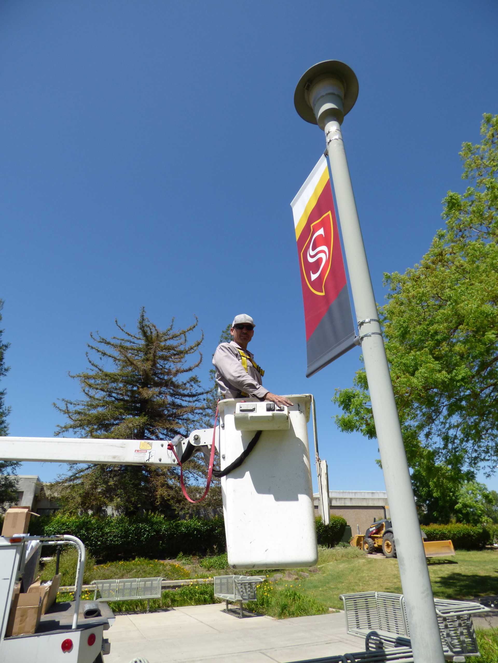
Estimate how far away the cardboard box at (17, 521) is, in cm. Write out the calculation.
Edges: (4, 516), (38, 516)
Real size ≈ 30.2 cm
Size in pixels = 38 − 4 = 34 px
Focal length ≈ 400 px
Depth = focal length × real size ÷ size in pixels = 400 × 30.2 ÷ 34 = 355.3 cm
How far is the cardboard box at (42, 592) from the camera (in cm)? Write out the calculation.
Edges: (49, 580), (42, 614)
Real size ≈ 29.8 cm
Size in pixels = √((49 − 42)² + (614 − 580)²) = 35 px
Depth = focal length × real size ÷ size in pixels = 400 × 29.8 ÷ 35 = 340.6 cm
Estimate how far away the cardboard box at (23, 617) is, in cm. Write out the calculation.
Edges: (29, 592), (21, 635)
Real size ≈ 35.1 cm
Size in pixels = √((29 − 21)² + (635 − 592)²) = 44 px
Depth = focal length × real size ÷ size in pixels = 400 × 35.1 ÷ 44 = 319.1 cm
